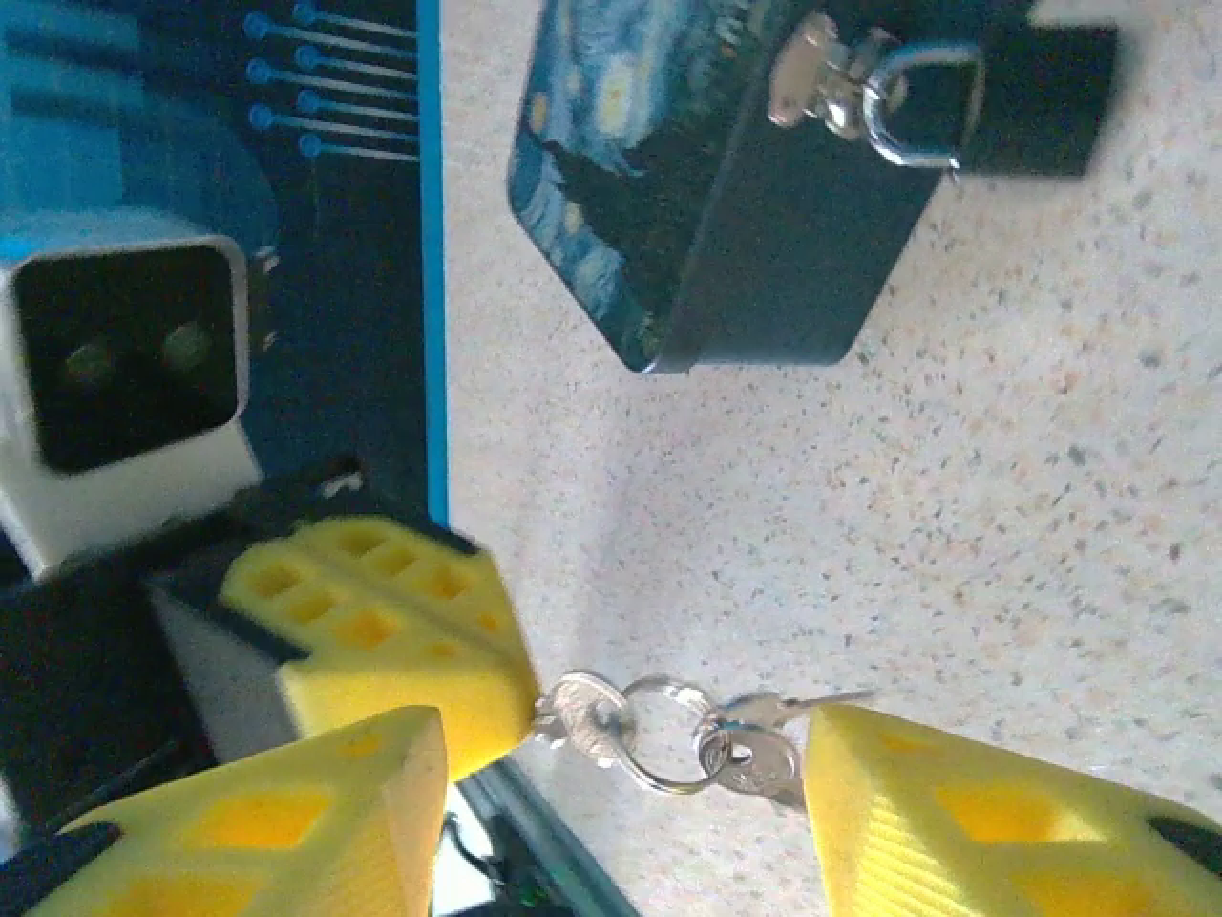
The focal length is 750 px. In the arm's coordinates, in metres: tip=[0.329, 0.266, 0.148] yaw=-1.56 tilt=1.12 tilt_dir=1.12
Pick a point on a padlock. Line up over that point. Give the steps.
Padlock: pixel (974, 100)
Spot straight below the gripper: (1192, 607)
Gap right in the image ≈ -0.032 m
Gap up in the image ≈ 0.112 m
Image right, in the arm's axes = (cos(yaw), sin(yaw)) = (cos(-1.56), sin(-1.56)) = (0.011, -1.000)
Image up, in the arm's axes = (-sin(yaw), cos(yaw)) = (1.000, 0.011)
Move = gap right × image right + gap up × image up = -0.032 × (0.011, -1.000) + 0.112 × (1.000, 0.011) = (0.112, 0.033) m
Target = tip + move = (0.329, 0.266) + (0.112, 0.033) = (0.441, 0.299) m
Distance to move = √(0.112² + 0.033²) = 0.117 m
Lined up before moving (within 0.02 m)? 0.117 ≥ 0.02, so no
